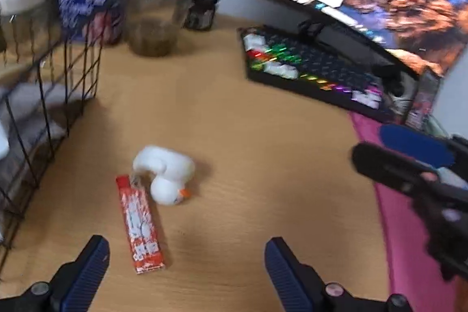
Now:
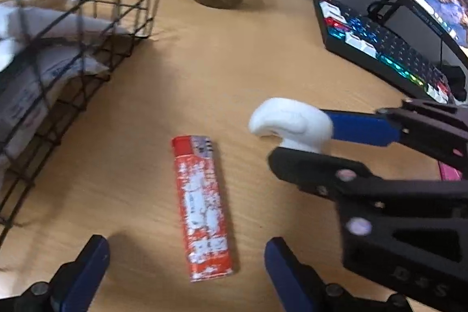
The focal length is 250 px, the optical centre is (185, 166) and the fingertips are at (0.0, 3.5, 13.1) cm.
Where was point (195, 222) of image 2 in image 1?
[134, 233]
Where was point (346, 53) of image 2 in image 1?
[268, 80]
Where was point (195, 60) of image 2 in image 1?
[134, 110]
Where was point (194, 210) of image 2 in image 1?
[133, 225]
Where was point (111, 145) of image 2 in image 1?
[74, 186]
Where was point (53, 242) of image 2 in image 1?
[42, 257]
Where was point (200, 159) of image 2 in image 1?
[135, 190]
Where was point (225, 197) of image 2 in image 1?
[155, 215]
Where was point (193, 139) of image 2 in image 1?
[130, 177]
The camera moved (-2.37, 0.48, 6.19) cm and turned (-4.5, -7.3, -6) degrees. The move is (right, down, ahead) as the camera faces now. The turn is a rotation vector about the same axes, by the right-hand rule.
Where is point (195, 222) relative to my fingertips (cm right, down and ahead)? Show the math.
Same point in image 1: (134, 233)
Lens distortion: too large to triangulate
Estimated depth ≈ 12.3 cm
Right of the camera = (x − centre x) × depth ÷ focal length = (195 − 185) × 12.3 ÷ 250 = 0.5 cm
Down from the camera = (y − centre y) × depth ÷ focal length = (222 − 166) × 12.3 ÷ 250 = 2.8 cm
From the fingertips = (right, down, depth) − fingertips = (0.5, 2.8, 12.3) − (0.0, 3.5, 13.1) = (0.5, -0.7, -0.8) cm
Is that point where the fingertips would close? yes
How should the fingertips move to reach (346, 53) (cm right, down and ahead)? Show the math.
Same point in image 1: (268, 80)
Lens distortion: too large to triangulate
Estimated depth ≈ 22.1 cm
Right of the camera ≈ 18.5 cm
Down from the camera ≈ -13.1 cm
From the fingertips = (right, down, depth) − fingertips = (18.5, -13.1, 22.1) − (0.0, 3.5, 13.1) = (18.5, -16.6, 9.0) cm
Is that point where the fingertips would close? no
